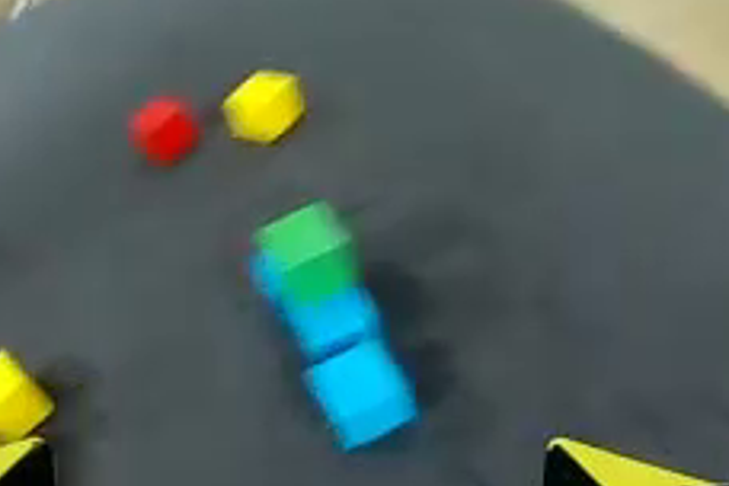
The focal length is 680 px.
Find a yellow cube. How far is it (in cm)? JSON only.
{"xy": [260, 110], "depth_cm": 44.4}
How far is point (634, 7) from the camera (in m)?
1.834
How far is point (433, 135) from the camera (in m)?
0.430
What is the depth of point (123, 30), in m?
0.628
